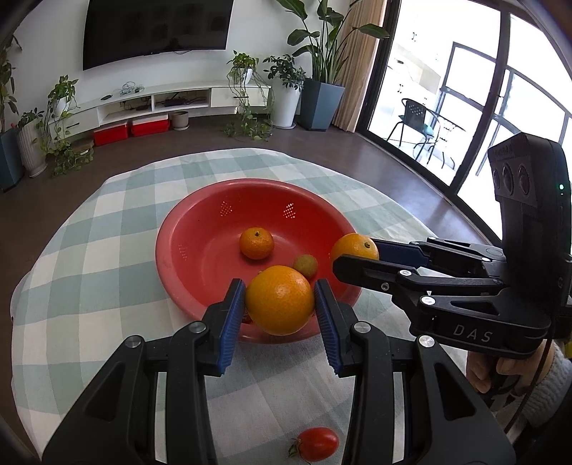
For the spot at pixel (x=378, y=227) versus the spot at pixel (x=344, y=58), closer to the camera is the spot at pixel (x=378, y=227).
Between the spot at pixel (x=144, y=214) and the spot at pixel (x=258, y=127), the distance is 67.5 inches.
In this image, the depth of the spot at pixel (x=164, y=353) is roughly 2.5 inches.
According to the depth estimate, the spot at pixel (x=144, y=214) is 10.6 inches from the camera.
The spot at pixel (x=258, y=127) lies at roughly 69.2 inches from the camera.
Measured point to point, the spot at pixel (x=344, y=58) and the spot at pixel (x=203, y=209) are 93.8 inches apart.
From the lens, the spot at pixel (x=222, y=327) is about 3.1 inches away.
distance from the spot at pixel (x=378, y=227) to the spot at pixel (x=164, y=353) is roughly 13.3 inches
